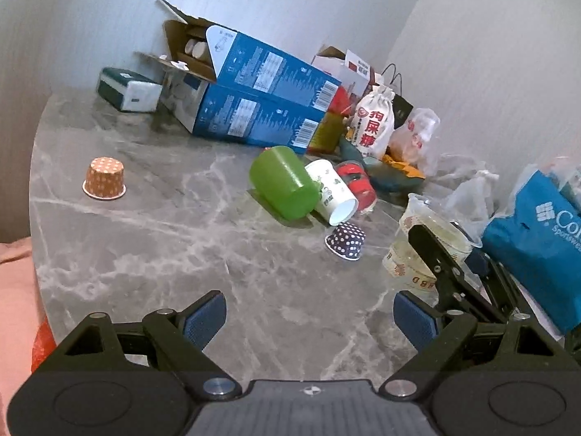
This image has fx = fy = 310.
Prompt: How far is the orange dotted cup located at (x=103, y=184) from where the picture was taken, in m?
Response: 0.250 m.

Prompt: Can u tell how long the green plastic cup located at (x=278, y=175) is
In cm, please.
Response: 10.0 cm.

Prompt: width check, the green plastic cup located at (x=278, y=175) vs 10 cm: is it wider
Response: No.

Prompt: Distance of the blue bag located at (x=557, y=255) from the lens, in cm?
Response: 55.2 cm.

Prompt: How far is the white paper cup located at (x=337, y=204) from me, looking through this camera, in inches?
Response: 16.3 in.

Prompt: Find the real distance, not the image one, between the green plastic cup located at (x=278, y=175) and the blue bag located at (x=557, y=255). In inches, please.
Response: 26.3 in.

